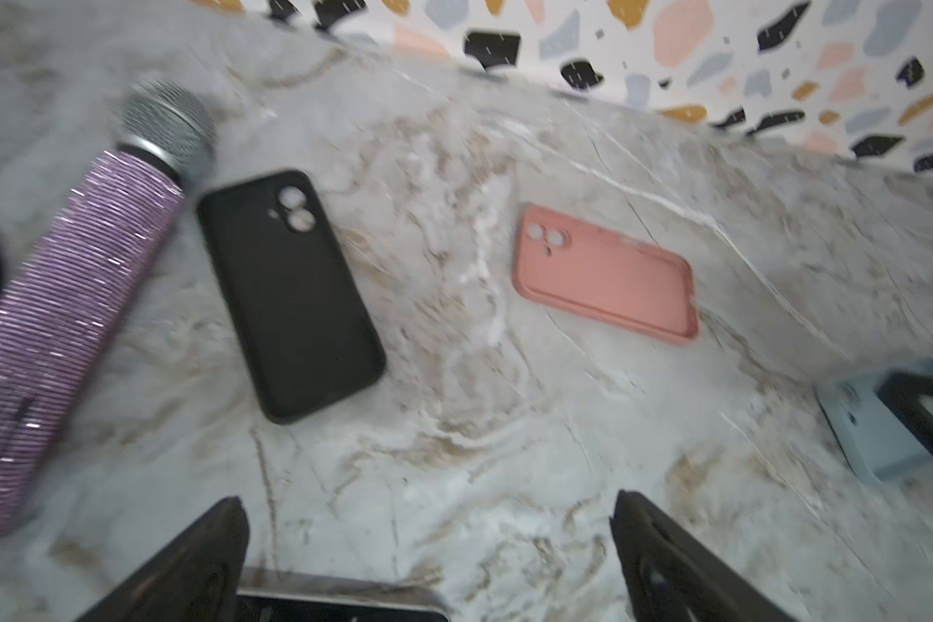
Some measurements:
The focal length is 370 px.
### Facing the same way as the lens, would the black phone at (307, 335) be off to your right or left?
Left.

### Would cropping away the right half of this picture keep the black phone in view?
Yes.

